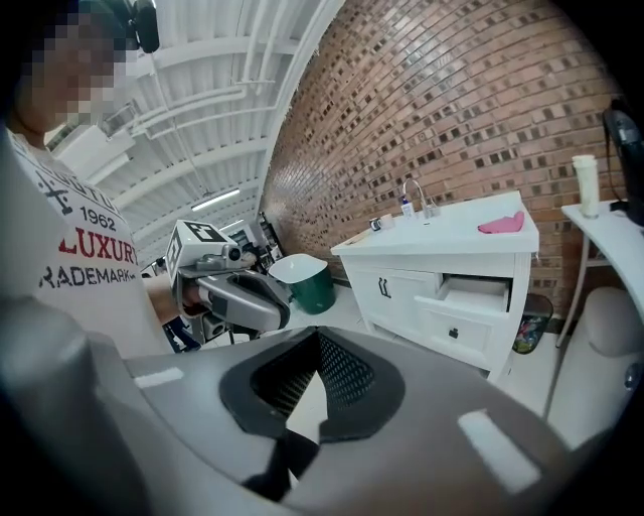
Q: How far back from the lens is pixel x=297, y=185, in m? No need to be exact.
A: Around 2.42 meters
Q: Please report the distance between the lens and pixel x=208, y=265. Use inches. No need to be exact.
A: Around 7 inches
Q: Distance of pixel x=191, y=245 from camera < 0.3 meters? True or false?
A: True
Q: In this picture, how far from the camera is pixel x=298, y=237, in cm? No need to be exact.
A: Around 314 centimeters
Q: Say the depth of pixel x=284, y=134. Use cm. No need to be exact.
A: Around 217 centimeters
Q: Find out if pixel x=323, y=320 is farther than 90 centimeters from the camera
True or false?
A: True
